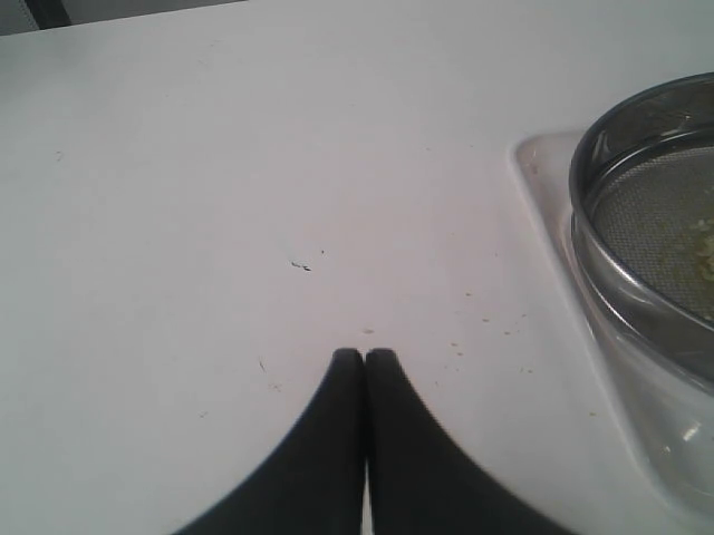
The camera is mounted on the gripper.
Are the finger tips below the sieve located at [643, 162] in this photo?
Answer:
Yes.
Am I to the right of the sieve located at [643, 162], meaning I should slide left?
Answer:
No.
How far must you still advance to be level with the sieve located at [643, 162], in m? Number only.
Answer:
0.230
